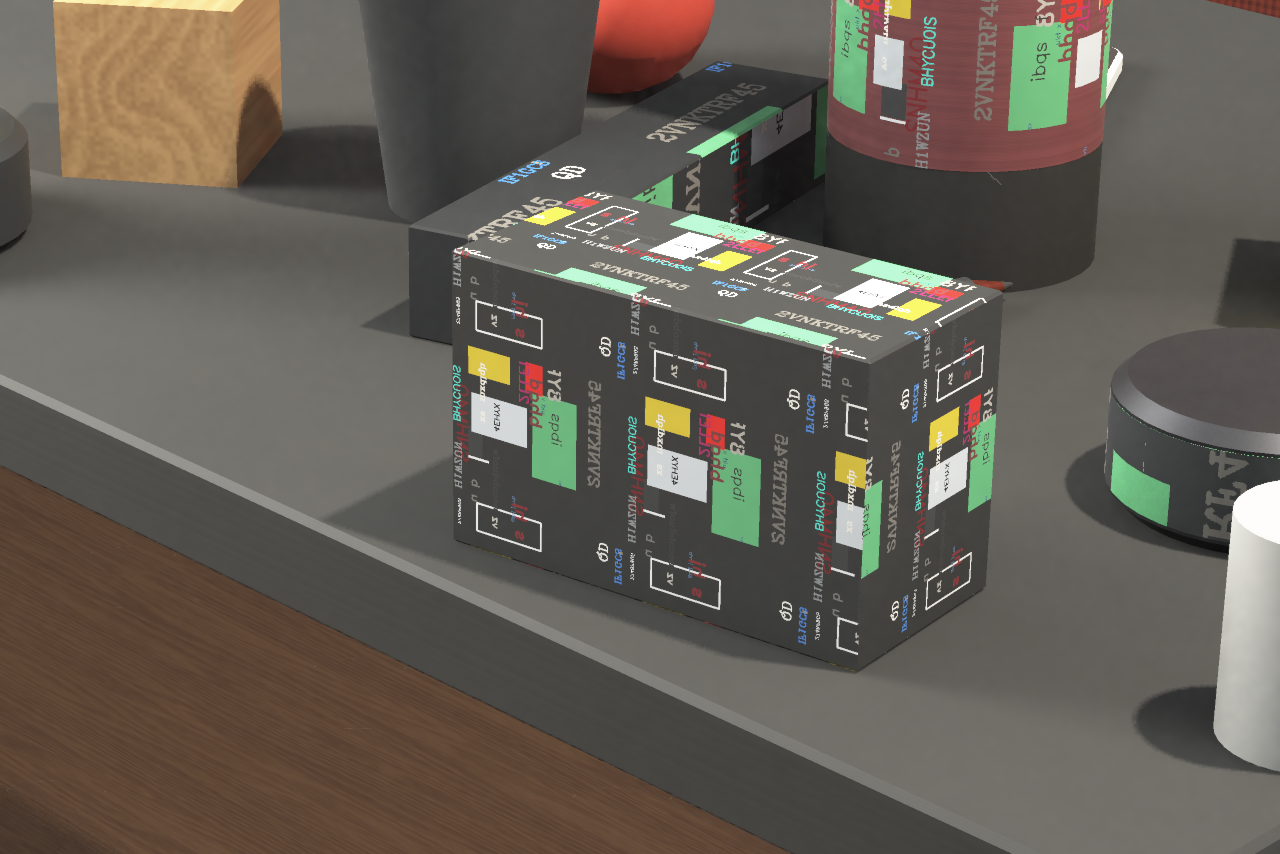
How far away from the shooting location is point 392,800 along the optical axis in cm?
258.4

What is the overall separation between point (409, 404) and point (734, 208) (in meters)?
0.174

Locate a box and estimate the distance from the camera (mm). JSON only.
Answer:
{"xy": [725, 422], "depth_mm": 813}

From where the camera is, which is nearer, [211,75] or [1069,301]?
[1069,301]

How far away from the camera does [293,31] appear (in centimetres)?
131.9

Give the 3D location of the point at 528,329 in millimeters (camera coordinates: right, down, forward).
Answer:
(-28, -24, 842)

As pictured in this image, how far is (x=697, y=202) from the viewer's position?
1071 millimetres

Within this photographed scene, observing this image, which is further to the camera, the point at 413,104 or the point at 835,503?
the point at 413,104

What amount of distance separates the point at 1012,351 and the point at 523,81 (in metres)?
0.186

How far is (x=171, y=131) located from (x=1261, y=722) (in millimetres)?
504

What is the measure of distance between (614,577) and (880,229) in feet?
0.810

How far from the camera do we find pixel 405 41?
107.9 cm

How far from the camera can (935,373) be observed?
0.809 m

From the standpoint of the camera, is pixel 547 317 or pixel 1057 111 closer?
pixel 547 317

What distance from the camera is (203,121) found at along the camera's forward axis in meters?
1.135

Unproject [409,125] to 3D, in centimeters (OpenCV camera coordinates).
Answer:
(-7.4, -9.7, 109.4)

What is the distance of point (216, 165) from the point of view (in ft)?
3.741

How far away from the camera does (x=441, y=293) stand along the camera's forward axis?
3.295 feet
